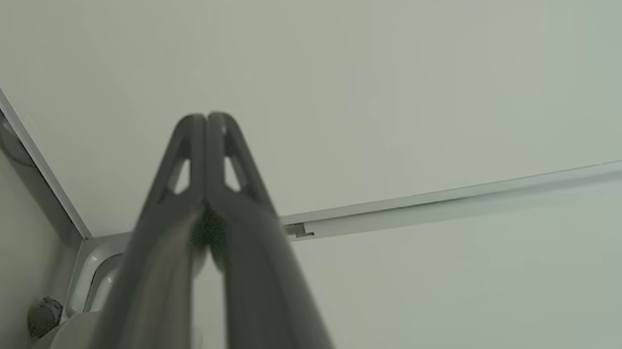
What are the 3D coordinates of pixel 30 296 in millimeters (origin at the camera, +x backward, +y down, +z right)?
(-834, 223, -494)

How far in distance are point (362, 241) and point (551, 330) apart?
517 millimetres

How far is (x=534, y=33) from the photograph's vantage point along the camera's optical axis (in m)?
0.74

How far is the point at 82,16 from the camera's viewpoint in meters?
0.64

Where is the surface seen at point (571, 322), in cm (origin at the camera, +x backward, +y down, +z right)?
(-122.0, 31.2, 55.4)

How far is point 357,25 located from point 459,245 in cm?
52.7

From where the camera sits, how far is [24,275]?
32.41 inches

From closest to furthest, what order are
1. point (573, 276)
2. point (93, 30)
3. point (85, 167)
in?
point (93, 30), point (85, 167), point (573, 276)

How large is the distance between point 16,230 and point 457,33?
801 millimetres

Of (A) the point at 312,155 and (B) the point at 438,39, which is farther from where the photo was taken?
(A) the point at 312,155

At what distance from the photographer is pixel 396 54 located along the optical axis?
744mm

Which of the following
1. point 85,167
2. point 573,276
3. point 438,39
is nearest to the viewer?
point 438,39

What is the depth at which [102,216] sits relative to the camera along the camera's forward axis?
0.92m

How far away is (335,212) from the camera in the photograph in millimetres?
966

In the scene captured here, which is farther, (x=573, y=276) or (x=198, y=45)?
(x=573, y=276)

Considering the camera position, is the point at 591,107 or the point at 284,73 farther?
the point at 591,107

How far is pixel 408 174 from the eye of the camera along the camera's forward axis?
0.91 meters

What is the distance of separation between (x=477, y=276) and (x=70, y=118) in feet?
2.80

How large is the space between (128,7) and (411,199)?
1.983ft

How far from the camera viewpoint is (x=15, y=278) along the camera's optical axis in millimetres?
800

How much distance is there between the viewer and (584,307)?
3.897ft

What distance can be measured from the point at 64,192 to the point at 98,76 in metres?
0.28

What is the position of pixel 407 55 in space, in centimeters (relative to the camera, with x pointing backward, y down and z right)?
(-74.8, -17.9, 14.5)
